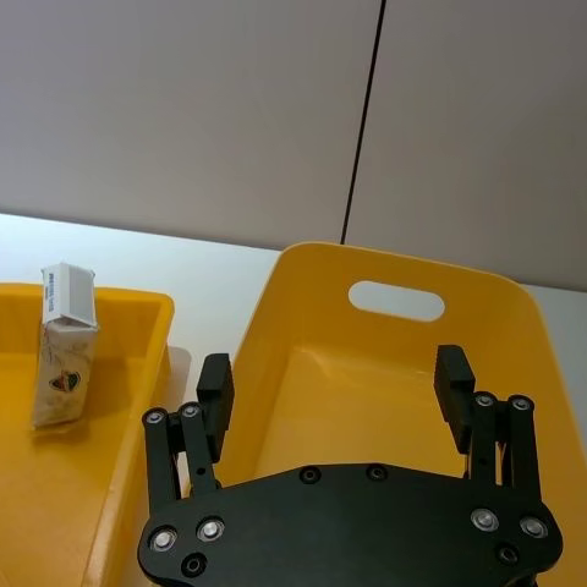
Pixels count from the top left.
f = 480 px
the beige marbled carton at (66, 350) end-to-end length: 12.2 cm
